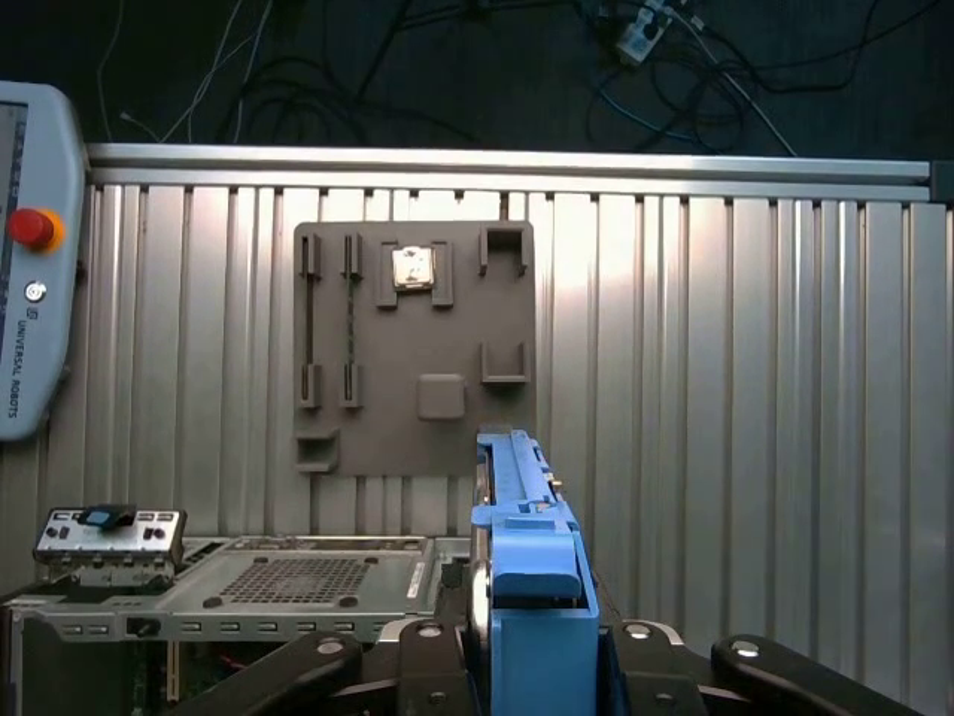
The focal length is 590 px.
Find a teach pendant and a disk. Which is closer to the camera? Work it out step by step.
Teach pendant: at (32, 269), depth ≈ 47.7 cm
Disk: at (528, 575), depth ≈ 10.7 cm
Compare the depths: 10.7 < 47.7
Closer: disk
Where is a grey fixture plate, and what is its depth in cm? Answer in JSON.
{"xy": [416, 345], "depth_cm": 50.6}
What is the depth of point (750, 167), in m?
0.521
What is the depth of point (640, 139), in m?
1.368
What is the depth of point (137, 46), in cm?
136.1
